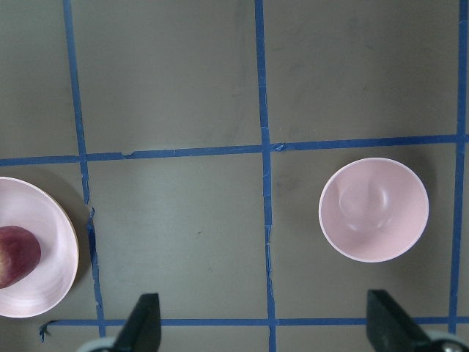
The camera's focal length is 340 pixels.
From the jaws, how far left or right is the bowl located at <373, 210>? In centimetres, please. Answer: Lining my fingers up with the bowl located at <373, 210> takes a sideways move of 15.6 cm to the right.
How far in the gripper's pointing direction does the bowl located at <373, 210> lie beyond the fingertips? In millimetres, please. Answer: For the fingertips to be even with the bowl located at <373, 210>, the arm must advance 264 mm.
